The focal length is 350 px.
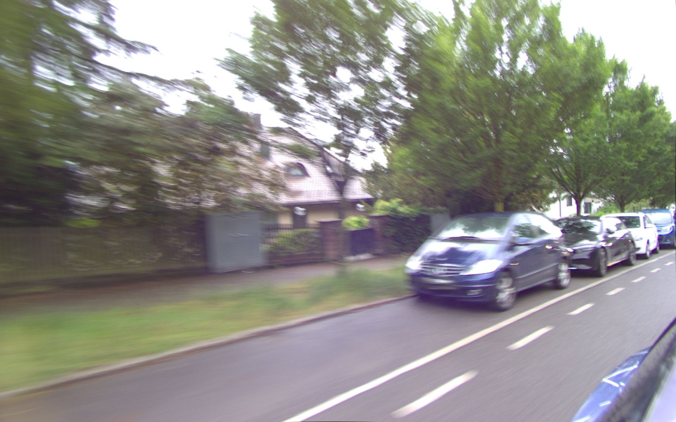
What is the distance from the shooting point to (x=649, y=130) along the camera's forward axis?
14.3 meters

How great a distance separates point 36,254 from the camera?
25.3 feet

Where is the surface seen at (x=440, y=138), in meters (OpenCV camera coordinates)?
(3.13, -1.93, 10.17)

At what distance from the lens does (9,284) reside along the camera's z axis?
6591 mm

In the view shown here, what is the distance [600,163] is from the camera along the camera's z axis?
14.0 meters

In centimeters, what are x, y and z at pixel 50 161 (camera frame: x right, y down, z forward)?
(-503, -78, 622)

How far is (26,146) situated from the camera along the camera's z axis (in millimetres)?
6180

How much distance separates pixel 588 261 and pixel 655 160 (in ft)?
53.0

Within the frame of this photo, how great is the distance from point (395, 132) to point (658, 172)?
20880 mm

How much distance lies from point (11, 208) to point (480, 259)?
9289 millimetres

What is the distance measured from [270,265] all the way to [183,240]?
2.57m

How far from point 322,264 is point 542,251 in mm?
5881

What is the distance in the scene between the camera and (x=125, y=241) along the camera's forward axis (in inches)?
307

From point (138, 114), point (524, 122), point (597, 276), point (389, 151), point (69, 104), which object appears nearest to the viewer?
point (69, 104)

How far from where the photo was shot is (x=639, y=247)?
10619 mm

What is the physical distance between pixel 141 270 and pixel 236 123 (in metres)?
4.10

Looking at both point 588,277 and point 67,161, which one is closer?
point 67,161

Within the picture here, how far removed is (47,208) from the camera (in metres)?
7.45

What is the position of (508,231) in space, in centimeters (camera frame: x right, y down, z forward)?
(306, 41, 611)

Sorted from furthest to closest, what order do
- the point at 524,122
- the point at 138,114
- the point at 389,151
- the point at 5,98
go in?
the point at 389,151
the point at 524,122
the point at 138,114
the point at 5,98

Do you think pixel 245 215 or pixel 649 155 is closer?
pixel 245 215

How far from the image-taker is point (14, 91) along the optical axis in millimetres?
6362

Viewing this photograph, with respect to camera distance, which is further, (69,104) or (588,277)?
(588,277)
